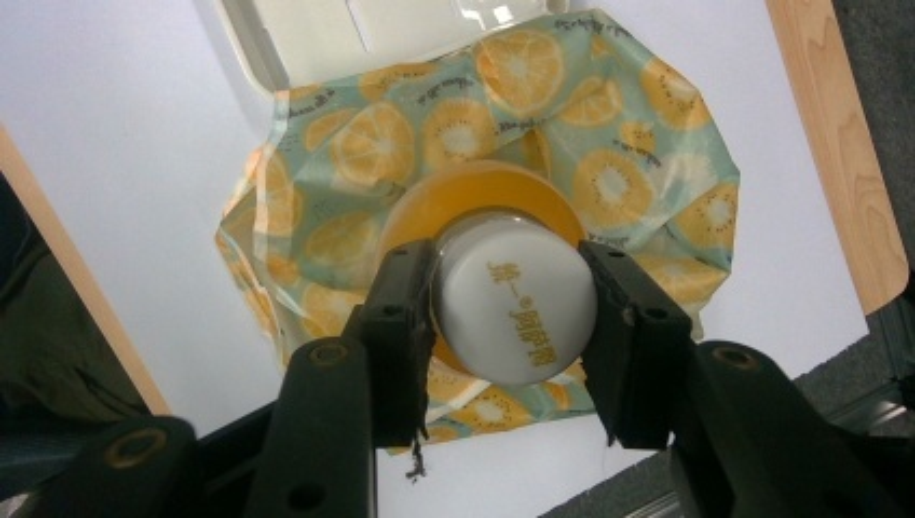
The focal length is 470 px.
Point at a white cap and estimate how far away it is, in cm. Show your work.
Position in the image: (512, 288)
Edges: (514, 216), (514, 383)
Size in pixels = 383 - 216 = 167 px
True size: about 3.3 cm
Distance = focal length * true size / size in pixels = 470 * 3.3 / 167 = 9.3 cm
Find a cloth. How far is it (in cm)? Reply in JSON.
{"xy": [557, 100], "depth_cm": 26.3}
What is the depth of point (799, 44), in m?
0.371
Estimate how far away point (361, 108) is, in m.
0.232
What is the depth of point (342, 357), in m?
0.072
